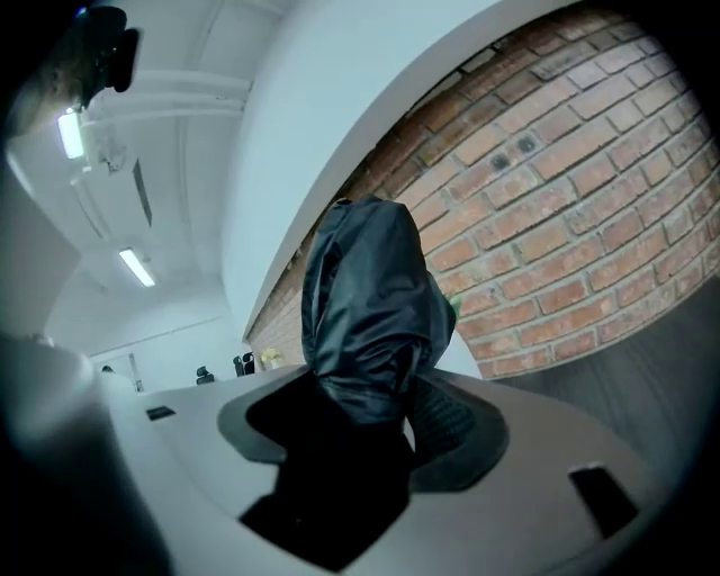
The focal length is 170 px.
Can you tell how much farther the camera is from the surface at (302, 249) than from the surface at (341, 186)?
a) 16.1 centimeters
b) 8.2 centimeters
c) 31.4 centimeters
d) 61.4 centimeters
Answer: c) 31.4 centimeters
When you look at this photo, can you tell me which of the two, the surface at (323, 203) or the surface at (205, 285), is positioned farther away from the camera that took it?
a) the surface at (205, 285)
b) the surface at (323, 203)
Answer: a) the surface at (205, 285)
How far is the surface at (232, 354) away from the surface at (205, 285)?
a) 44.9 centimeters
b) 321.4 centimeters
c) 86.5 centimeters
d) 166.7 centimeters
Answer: d) 166.7 centimeters
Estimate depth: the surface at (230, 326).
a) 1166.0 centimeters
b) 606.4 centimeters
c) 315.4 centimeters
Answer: c) 315.4 centimeters
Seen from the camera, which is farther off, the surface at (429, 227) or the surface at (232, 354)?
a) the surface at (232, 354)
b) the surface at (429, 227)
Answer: a) the surface at (232, 354)
